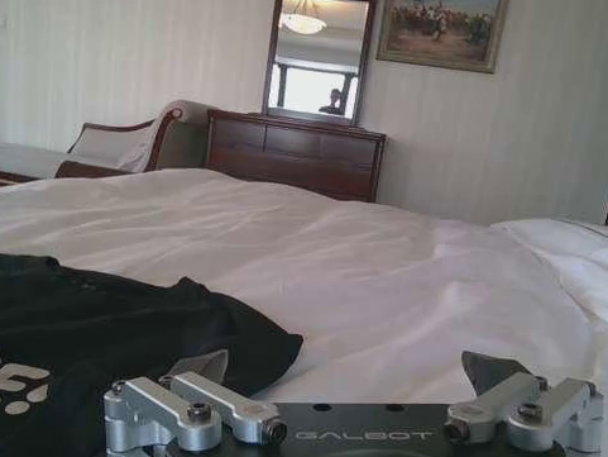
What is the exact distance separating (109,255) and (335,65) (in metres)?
3.13

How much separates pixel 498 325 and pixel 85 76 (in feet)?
13.36

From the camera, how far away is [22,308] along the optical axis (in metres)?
0.45

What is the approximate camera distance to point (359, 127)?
3.58m

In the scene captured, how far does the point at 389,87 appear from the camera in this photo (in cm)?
349.7

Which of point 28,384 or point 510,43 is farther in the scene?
point 510,43

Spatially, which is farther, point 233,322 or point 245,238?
point 245,238

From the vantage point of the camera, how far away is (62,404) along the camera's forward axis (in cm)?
30.5

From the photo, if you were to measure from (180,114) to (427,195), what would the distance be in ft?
5.82

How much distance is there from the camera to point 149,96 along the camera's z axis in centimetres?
385.9

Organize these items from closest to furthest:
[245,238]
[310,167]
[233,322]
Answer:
[233,322], [245,238], [310,167]

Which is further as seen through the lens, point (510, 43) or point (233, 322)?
point (510, 43)

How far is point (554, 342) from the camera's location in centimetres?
57.0

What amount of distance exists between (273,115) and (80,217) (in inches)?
100.83

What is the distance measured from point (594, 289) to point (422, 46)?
9.618ft

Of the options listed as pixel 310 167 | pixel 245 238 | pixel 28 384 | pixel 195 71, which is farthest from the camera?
pixel 195 71

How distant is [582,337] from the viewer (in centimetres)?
61.6

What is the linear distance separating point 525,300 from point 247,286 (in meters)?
0.41

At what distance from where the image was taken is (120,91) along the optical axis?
12.796ft

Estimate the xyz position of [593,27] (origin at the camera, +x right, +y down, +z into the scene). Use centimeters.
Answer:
(188.7, -131.1, 317.8)

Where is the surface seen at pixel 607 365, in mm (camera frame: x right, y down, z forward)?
(336, 151, 526)

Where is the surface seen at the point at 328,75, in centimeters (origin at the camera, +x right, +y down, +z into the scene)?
(17.3, -108.0, 353.8)

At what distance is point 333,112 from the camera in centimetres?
357.5
